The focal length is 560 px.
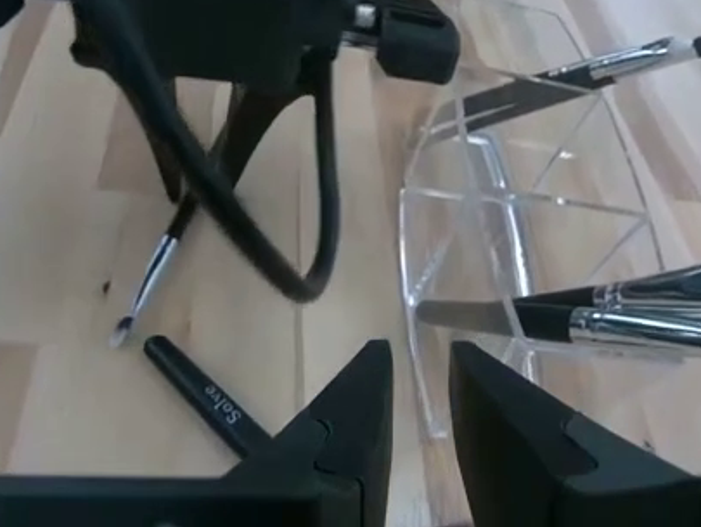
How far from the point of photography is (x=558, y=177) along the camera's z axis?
318 mm

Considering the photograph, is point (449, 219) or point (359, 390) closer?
point (359, 390)

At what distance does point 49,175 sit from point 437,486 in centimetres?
20.5

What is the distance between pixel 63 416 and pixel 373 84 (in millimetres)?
236

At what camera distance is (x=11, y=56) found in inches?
11.07

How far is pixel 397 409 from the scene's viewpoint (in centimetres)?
21.8

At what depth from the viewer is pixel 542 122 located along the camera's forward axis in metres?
0.345

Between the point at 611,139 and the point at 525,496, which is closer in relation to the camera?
the point at 525,496

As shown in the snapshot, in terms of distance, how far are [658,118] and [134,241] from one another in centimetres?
34.4

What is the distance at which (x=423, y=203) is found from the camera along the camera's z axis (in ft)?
0.929

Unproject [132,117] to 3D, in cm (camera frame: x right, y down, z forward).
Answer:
(-10.6, -7.1, 27.5)

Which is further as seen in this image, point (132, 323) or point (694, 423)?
point (694, 423)

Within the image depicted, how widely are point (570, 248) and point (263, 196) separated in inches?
6.21

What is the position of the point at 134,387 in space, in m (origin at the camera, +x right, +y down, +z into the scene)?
(-0.077, 0.044, 0.202)

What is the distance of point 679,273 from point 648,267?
0.144 meters

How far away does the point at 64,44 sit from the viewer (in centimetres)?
29.4

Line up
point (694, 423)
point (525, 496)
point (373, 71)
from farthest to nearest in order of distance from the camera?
point (373, 71), point (694, 423), point (525, 496)

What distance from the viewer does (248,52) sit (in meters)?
0.154

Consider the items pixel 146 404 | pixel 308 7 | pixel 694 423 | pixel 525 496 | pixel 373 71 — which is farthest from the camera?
pixel 373 71

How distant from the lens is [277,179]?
0.892 feet

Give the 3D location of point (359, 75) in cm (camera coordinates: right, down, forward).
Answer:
(0.5, -11.1, 33.1)

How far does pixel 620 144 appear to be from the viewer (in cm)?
35.0

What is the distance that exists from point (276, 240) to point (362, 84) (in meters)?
0.127
